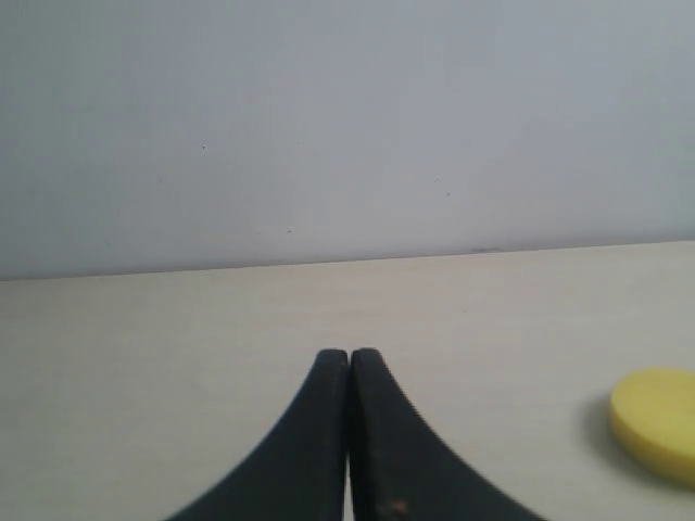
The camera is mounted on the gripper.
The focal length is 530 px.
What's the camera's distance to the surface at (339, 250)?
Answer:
Estimated at 726 millimeters.
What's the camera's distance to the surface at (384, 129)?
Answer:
Estimated at 656 millimeters.
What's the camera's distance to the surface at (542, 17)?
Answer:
Estimated at 602 millimeters.
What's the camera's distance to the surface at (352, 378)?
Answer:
Estimated at 100 millimeters.
